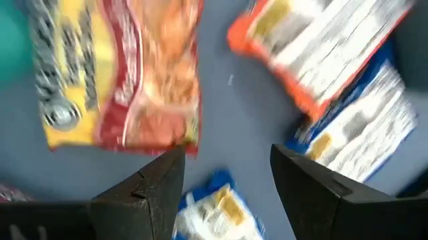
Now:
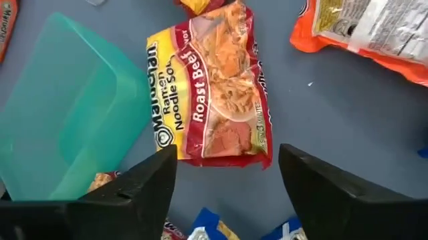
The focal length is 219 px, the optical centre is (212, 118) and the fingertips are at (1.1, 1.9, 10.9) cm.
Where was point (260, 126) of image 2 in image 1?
[195, 119]
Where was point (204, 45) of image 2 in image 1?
[146, 12]
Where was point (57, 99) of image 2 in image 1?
out of view
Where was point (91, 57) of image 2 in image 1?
out of view
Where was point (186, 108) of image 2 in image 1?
[107, 84]
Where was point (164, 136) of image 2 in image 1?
[61, 112]
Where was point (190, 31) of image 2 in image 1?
out of view
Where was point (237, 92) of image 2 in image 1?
[176, 79]
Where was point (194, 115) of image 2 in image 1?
[118, 94]
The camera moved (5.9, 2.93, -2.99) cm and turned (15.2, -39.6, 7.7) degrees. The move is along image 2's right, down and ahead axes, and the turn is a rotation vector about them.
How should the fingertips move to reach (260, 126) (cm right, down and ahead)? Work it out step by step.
Match in image 1: (195, 119)
Lens distortion: small
Corrected for the turn = (195, 119) rotated by (-15.2, 39.6, -7.7) degrees = (375, 179)
Disparity in x = 375 - 260 = 115 px
Pixels from centre = 375 - 212 = 163 px
Depth = (focal length * move right - pixels from centre * move ahead) / disparity = (219 * 5.9 - 163 * (-2.99)) / 115 = (1292.1 - (-487.37)) / 115 = 1779.47 / 115 = 15.5 cm
Right of the camera = (x - centre x) * depth / focal length = (260 - 212) * 15.5 / 219 = 3.4 cm
Down from the camera = (y - centre y) * depth / focal length = (126 - 118) * 15.5 / 219 = 0.6 cm
Offset = (right, down, depth) - fingertips = (3.4, 0.6, 15.5) - (1.1, 1.9, 10.9) = (2.3, -1.3, 4.6) cm
Would the fingertips close on that exact spot? no
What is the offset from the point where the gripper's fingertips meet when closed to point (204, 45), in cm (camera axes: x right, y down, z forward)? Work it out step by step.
Match in image 1: (146, 12)
Lens distortion: small
Corrected for the turn = (146, 12) rotated by (-15.2, 39.6, -7.7) degrees = (294, 76)
Disparity in x = 294 - 204 = 90 px
Pixels from centre = 294 - 212 = 82 px
Depth = (focal length * move right - pixels from centre * move ahead) / disparity = (219 * 5.9 - 82 * (-2.99)) / 90 = (1292.1 - (-245.18)) / 90 = 1537.28 / 90 = 17.1 cm
Right of the camera = (x - centre x) * depth / focal length = (204 - 212) * 17.1 / 219 = -0.6 cm
Down from the camera = (y - centre y) * depth / focal length = (45 - 118) * 17.1 / 219 = -5.7 cm
Offset = (right, down, depth) - fingertips = (-0.6, -5.7, 17.1) - (1.1, 1.9, 10.9) = (-1.7, -7.6, 6.2) cm
Would the fingertips close on that exact spot? no
